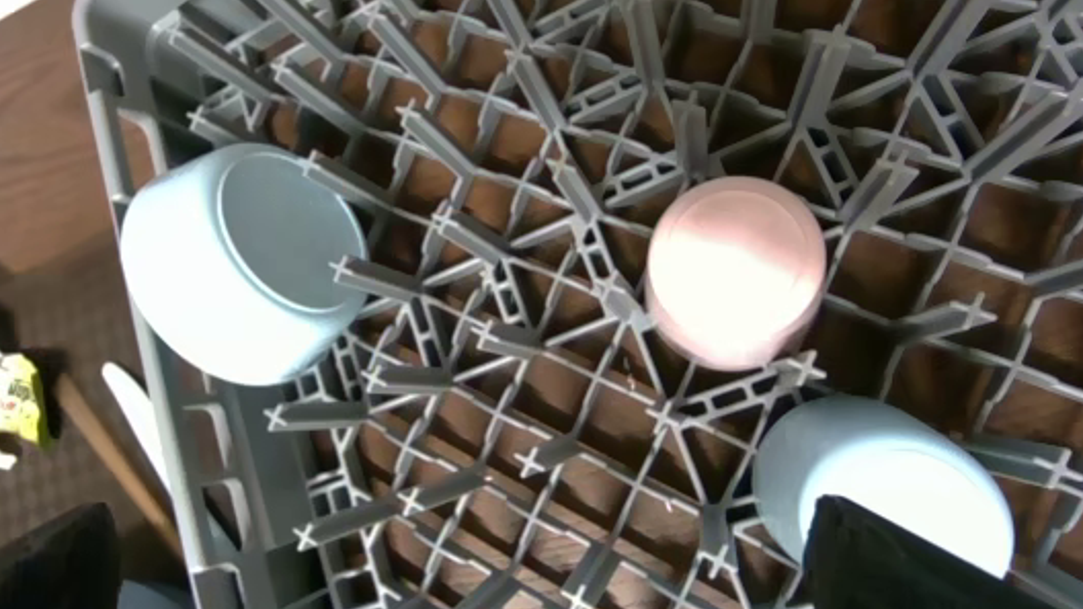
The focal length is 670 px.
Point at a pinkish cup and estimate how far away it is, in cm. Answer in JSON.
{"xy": [735, 255], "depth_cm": 22.3}
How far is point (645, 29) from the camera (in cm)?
28.8
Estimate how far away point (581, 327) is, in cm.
33.4
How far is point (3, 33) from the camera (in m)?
0.534
